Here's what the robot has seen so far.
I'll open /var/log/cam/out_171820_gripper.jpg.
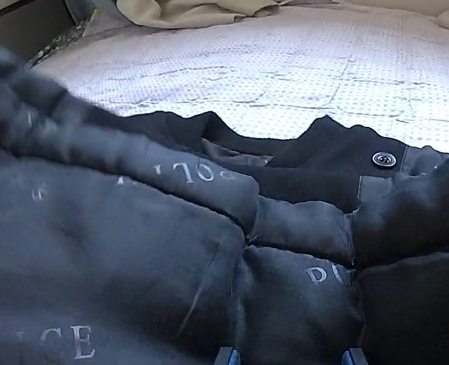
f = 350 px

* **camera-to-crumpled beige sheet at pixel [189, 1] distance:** 28.7 inches
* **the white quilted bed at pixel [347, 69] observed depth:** 17.0 inches
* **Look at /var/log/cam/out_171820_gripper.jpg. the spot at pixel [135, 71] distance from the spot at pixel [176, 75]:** 4.4 inches
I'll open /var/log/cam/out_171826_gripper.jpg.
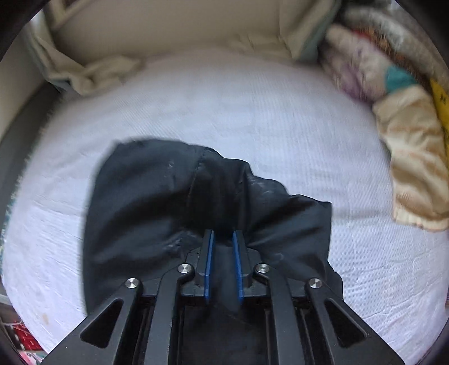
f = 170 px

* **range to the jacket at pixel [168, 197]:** 5.5 inches
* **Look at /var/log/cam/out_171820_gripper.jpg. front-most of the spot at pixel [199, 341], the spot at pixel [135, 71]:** the spot at pixel [199, 341]
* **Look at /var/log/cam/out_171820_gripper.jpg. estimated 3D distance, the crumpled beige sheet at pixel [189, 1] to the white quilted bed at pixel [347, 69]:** 18.6 inches
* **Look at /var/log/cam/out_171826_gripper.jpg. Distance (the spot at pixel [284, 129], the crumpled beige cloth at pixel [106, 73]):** 28.4 inches
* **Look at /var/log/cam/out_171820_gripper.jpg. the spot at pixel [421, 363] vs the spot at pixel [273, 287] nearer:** the spot at pixel [421, 363]
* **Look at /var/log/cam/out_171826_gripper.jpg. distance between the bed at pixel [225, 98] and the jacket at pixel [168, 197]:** 12.4 inches
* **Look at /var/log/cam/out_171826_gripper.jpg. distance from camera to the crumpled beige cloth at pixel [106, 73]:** 18.4 inches
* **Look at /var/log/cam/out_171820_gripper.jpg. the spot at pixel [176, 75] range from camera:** 20.6 inches
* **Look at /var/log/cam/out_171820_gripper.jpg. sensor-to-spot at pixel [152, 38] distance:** 27.8 inches
